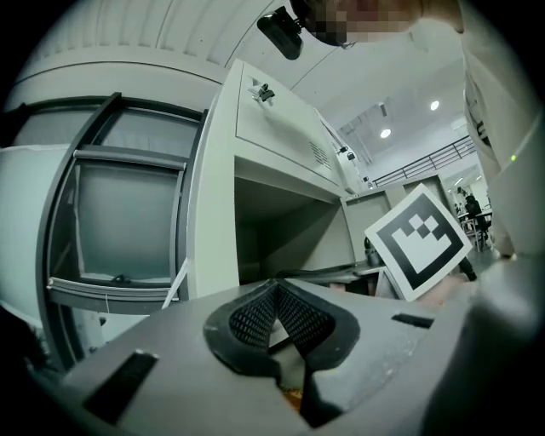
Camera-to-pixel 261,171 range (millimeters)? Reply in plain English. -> About 151 millimetres from the camera.
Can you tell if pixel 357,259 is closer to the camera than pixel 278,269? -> Yes
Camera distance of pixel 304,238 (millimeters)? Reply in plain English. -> Maybe 369 millimetres.
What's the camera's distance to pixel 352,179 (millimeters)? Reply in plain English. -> The camera is 372 millimetres from pixel 352,179.
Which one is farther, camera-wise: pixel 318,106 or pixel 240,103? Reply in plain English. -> It's pixel 318,106.
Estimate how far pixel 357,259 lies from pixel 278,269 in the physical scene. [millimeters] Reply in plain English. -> Around 286 millimetres.
